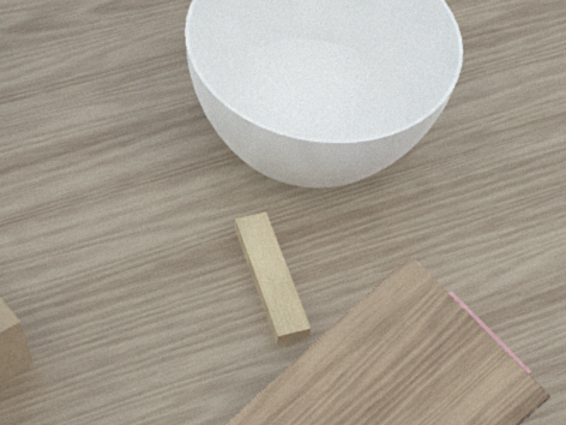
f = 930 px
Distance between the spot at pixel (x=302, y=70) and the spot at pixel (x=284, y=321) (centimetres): 16
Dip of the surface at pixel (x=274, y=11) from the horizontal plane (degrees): 68
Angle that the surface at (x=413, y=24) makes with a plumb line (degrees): 15
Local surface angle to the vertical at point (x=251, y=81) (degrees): 90
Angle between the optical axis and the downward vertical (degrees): 36
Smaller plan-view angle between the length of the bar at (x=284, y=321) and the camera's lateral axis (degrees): 72
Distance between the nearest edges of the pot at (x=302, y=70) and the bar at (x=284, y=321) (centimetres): 2
